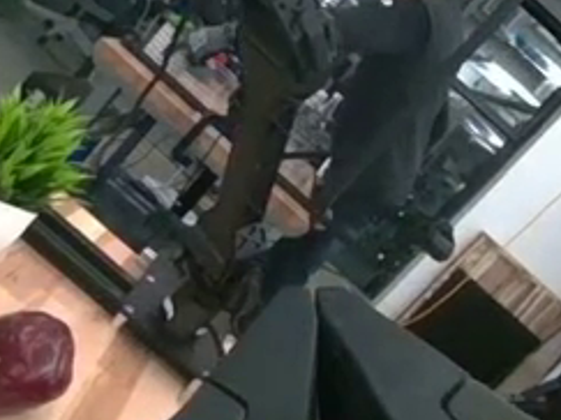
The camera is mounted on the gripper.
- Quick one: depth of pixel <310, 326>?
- That's 9.1 cm.
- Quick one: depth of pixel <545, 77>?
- That's 491.4 cm.
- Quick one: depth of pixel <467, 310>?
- That's 514.1 cm.
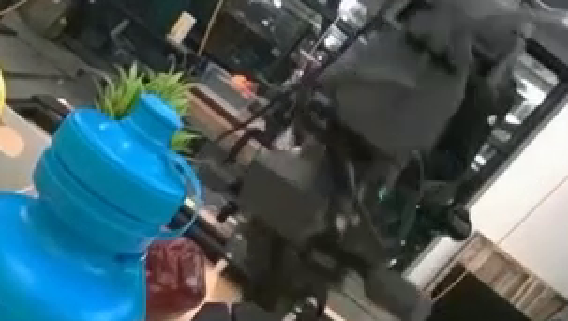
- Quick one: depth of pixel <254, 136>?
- That's 208.9 cm.
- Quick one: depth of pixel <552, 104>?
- That's 492.5 cm.
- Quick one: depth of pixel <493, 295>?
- That's 498.6 cm.
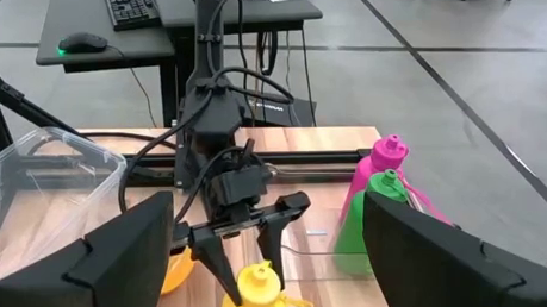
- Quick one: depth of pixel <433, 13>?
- That's 410.0 cm.
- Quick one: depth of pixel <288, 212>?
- That's 46.2 cm.
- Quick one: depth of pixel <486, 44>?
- That's 364.2 cm.
